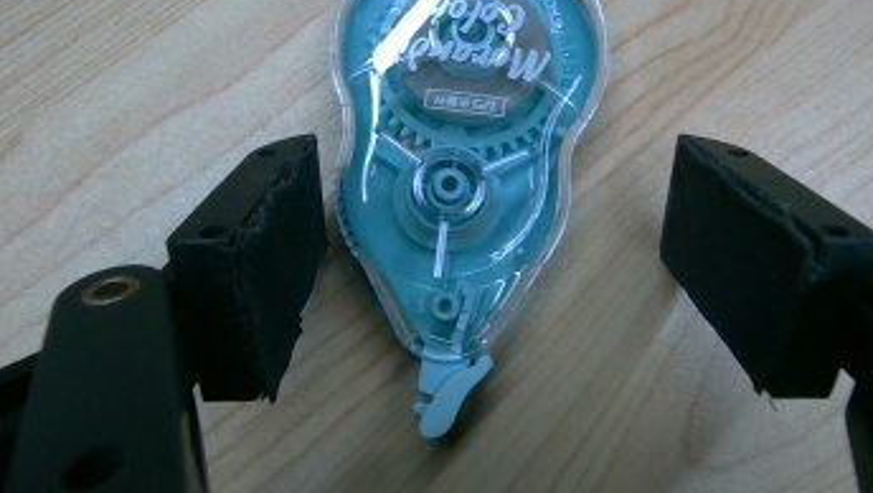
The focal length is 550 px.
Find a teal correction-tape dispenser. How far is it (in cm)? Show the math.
Position in the image: (465, 138)
Edge pixels: (338, 179), (569, 179)
Apparent size = 569 - 338 = 231 px
Actual size ≈ 3.7 cm
Depth = focal length * actual size / apparent size = 550 * 3.7 / 231 = 8.8 cm
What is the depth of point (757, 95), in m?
0.11
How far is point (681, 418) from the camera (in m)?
0.10
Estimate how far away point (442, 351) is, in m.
0.08
